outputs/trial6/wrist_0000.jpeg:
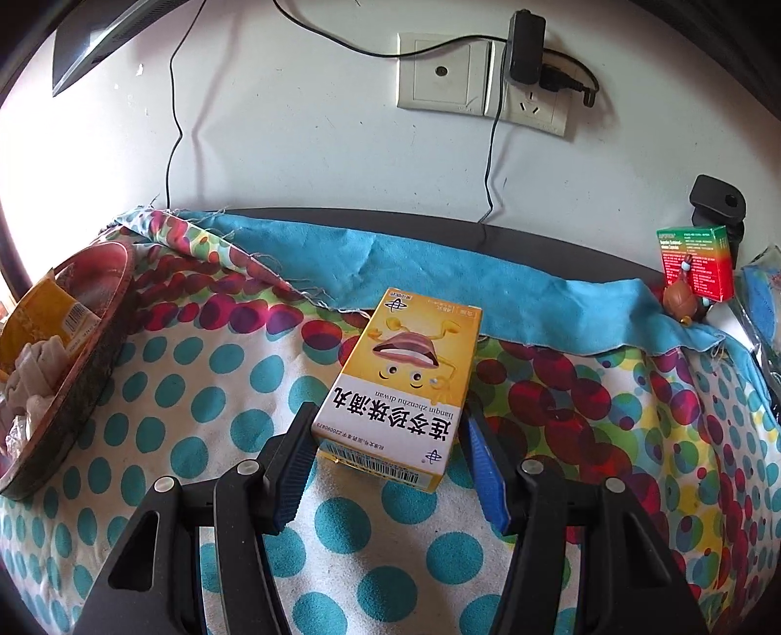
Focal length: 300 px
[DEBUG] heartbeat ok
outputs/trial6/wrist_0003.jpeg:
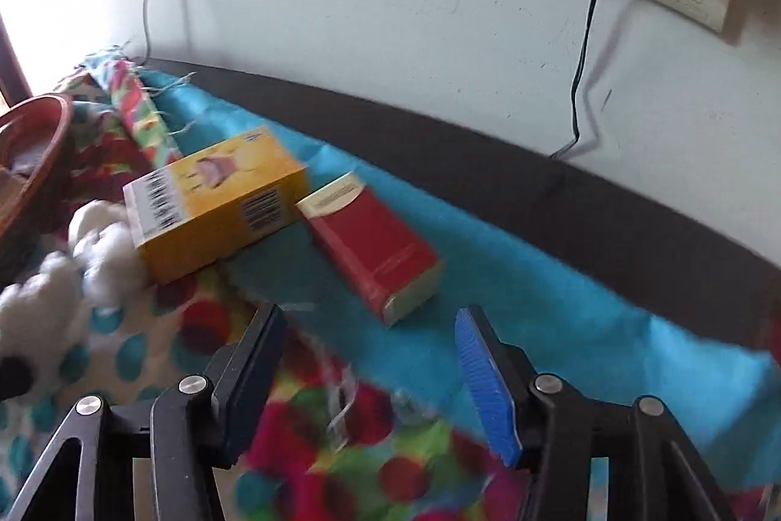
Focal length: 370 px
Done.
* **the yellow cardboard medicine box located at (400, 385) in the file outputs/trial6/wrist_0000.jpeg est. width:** 0.049 m
